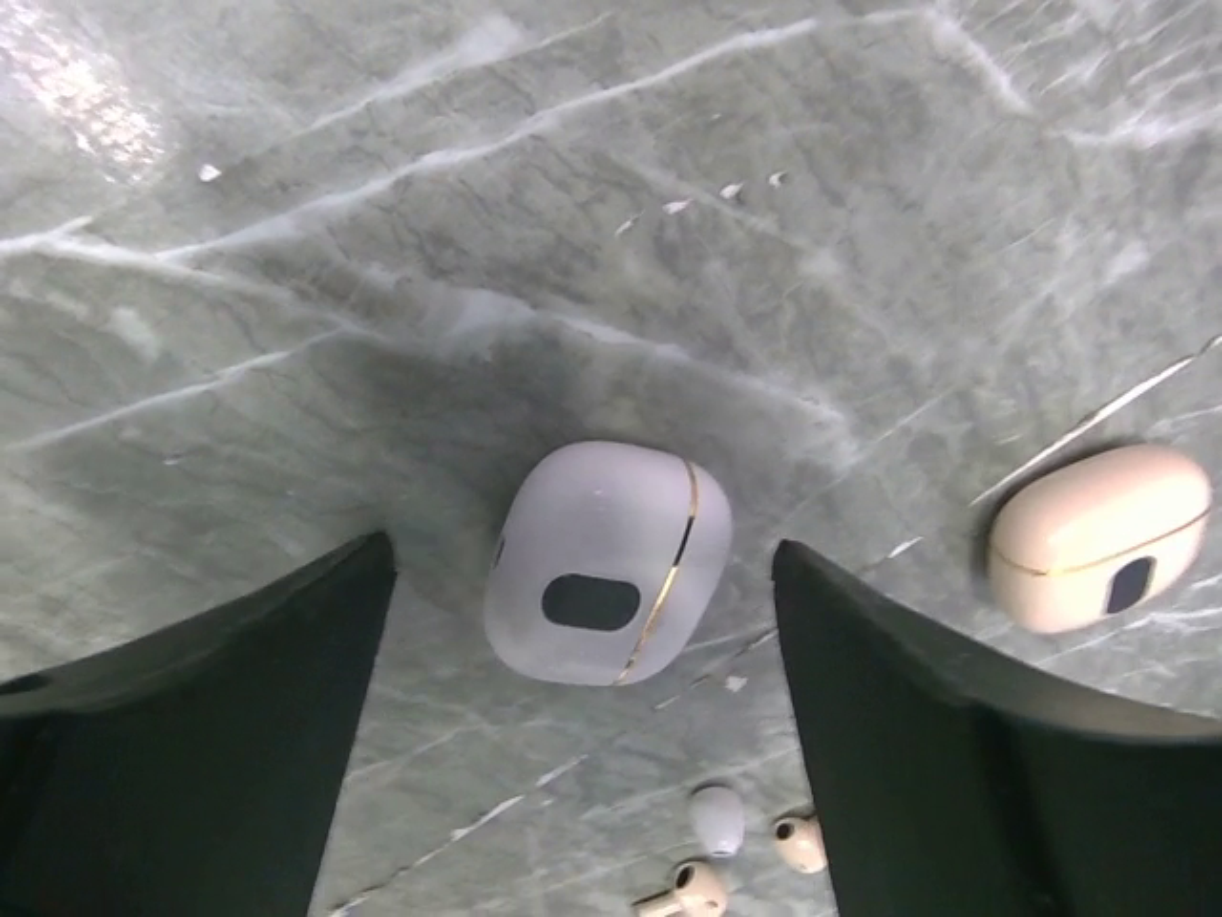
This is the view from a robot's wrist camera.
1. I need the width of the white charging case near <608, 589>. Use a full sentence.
The true width of the white charging case near <608, 589> is 4.4 centimetres.
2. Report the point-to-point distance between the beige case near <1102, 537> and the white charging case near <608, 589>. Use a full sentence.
The estimated distance from the white charging case near <608, 589> to the beige case near <1102, 537> is 12.0 centimetres.
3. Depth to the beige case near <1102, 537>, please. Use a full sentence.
In camera coordinates, the beige case near <1102, 537> has a depth of 17.2 centimetres.
